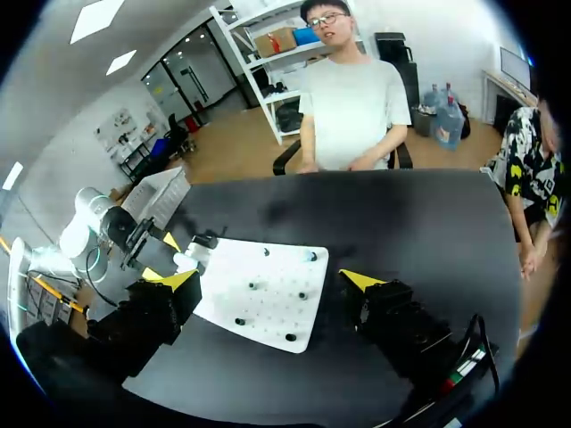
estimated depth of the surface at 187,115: 389.4 centimetres
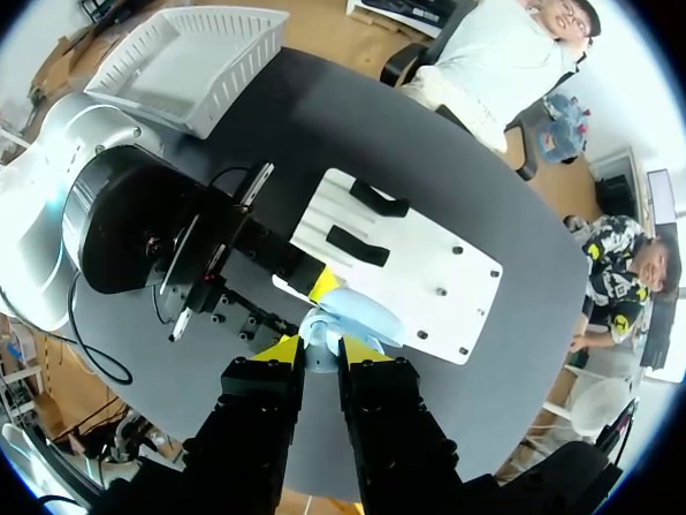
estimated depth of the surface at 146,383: 24.2 centimetres
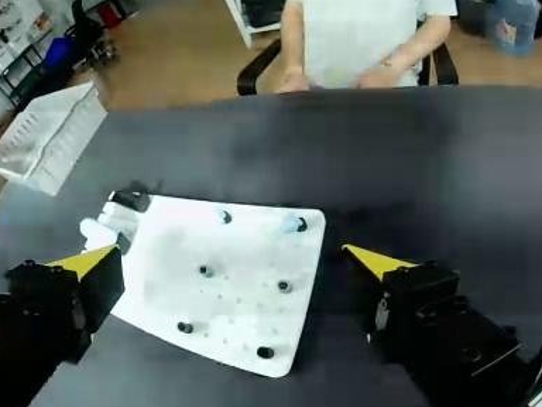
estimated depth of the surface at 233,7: 166.5 centimetres
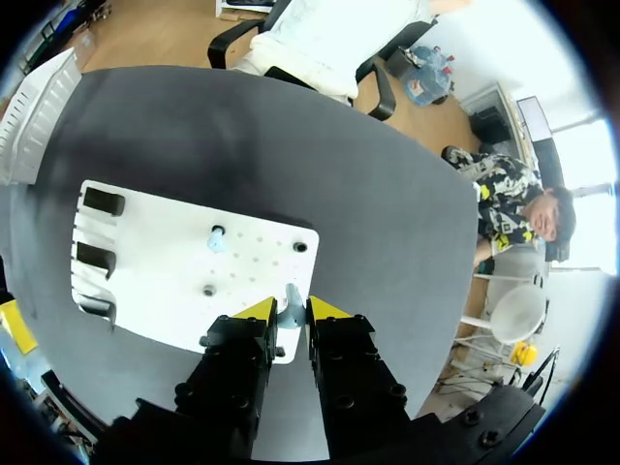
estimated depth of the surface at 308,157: 22.3 centimetres
